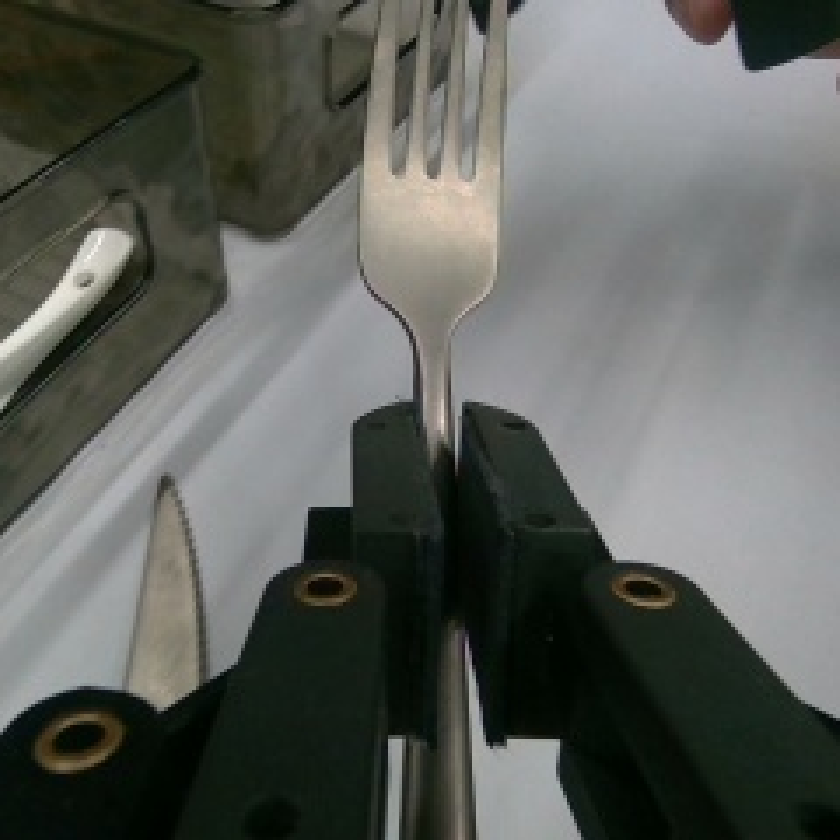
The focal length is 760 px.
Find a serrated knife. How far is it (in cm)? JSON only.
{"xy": [162, 596], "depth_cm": 18.2}
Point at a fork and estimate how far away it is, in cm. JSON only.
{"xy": [428, 229], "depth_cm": 12.4}
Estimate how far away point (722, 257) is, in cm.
26.6
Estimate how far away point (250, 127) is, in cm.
23.0
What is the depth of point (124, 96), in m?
0.21
